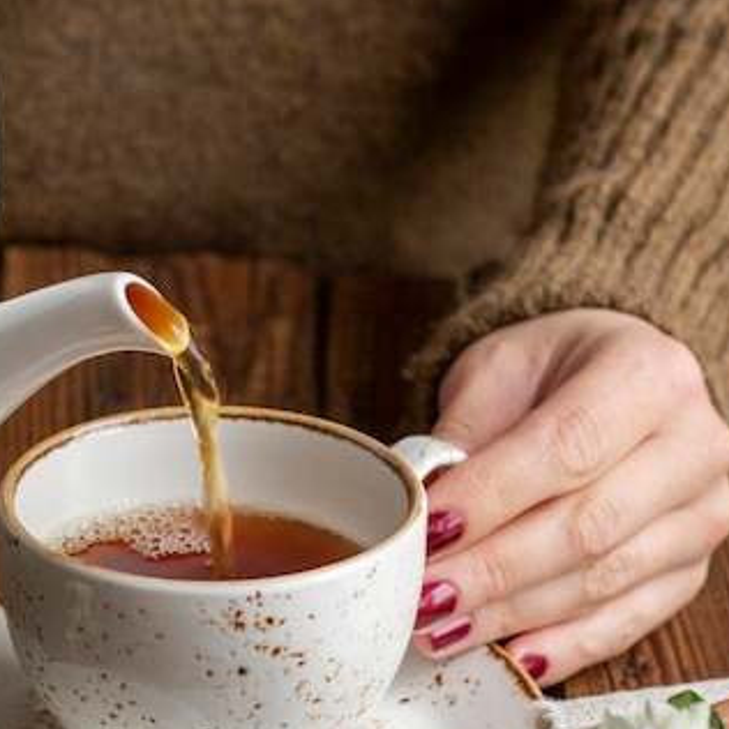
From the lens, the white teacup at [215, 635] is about 62 centimetres away.
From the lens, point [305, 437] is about 70 centimetres away.
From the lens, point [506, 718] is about 67 centimetres away.
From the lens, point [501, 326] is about 82 centimetres away.
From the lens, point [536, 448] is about 74 centimetres away.
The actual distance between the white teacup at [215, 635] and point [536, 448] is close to 16 centimetres.
